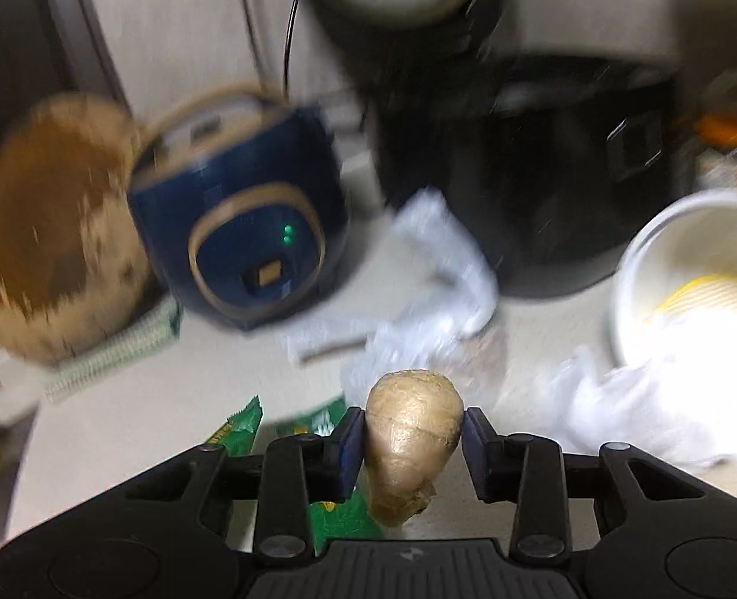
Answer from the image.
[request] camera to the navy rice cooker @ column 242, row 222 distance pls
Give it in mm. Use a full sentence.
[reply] The z-distance from the camera to the navy rice cooker @ column 242, row 222 is 348 millimetres.
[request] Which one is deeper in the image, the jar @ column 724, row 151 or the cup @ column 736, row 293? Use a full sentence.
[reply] In this photo, of the cup @ column 736, row 293 and the jar @ column 724, row 151, the more distant one is the jar.
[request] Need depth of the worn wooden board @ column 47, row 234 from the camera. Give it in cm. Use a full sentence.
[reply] From the lens, the worn wooden board @ column 47, row 234 is about 46.2 centimetres away.
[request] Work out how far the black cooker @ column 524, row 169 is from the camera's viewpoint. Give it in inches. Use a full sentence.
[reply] From the lens, the black cooker @ column 524, row 169 is about 11.0 inches away.
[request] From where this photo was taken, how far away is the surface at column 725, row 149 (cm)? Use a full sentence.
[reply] The surface at column 725, row 149 sits 27.3 centimetres from the camera.
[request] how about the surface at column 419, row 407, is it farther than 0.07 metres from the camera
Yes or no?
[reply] yes
